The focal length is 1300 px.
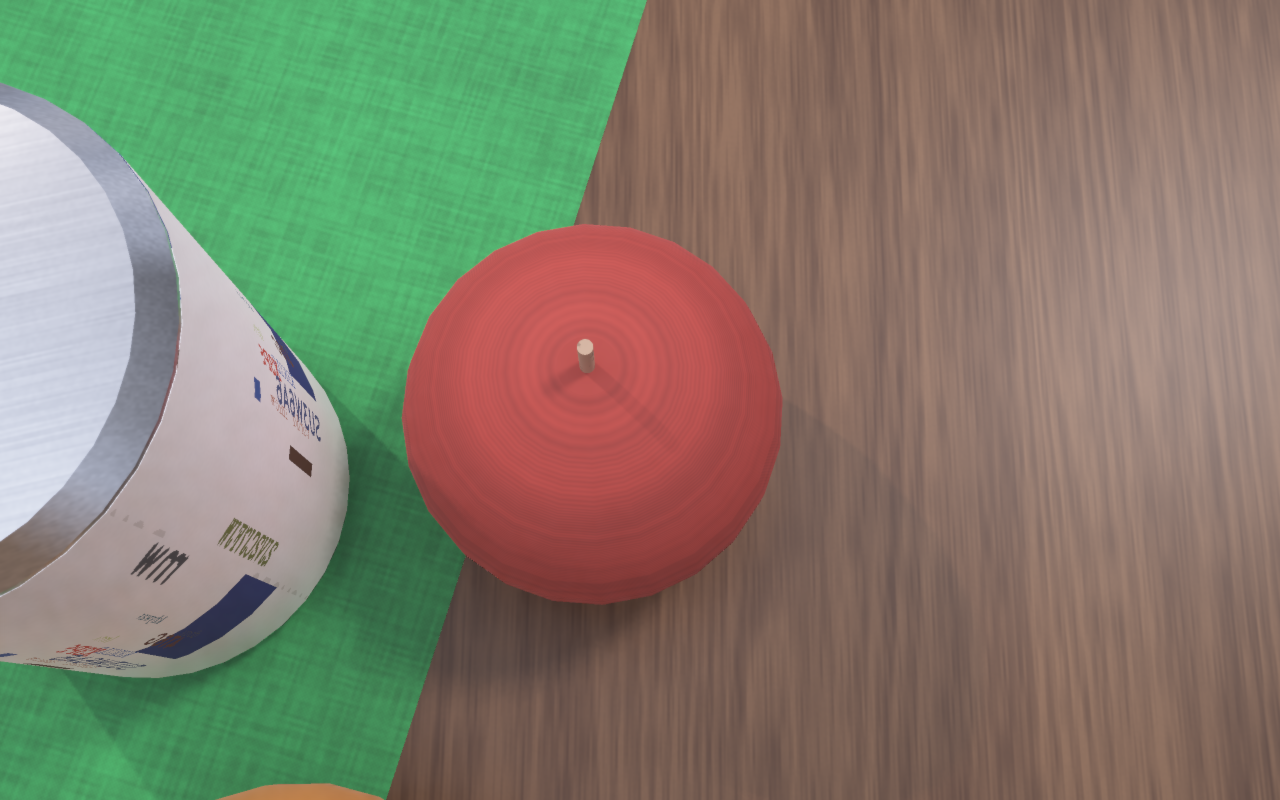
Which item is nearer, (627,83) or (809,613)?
(809,613)

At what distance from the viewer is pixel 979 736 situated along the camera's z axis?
0.254m

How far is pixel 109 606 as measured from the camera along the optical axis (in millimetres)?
182

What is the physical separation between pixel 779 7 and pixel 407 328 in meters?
0.111

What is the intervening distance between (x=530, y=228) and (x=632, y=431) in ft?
0.291

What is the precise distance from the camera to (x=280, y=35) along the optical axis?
11.51 inches

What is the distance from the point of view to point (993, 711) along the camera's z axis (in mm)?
256

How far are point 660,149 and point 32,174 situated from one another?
0.149m

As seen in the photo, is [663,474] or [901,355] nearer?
[663,474]

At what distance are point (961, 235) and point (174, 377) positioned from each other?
0.581 ft

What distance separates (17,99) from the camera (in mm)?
169

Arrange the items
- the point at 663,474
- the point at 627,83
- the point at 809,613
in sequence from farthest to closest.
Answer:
the point at 627,83 → the point at 809,613 → the point at 663,474

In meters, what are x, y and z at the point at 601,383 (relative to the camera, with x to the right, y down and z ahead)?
(-0.006, -0.003, 0.206)

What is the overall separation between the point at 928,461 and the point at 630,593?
78 millimetres

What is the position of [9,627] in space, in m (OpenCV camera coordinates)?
(-0.082, 0.030, 0.169)

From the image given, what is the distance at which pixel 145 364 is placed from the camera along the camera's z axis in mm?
160

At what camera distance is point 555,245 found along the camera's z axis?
8.72 inches

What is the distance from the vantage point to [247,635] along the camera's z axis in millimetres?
243

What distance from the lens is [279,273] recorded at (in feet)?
0.912

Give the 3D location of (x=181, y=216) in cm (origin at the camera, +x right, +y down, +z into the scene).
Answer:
(-9.9, -4.0, 28.1)

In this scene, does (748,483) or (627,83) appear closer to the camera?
(748,483)

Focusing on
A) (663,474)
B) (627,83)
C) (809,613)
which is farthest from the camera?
(627,83)

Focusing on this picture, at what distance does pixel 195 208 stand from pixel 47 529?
141 millimetres
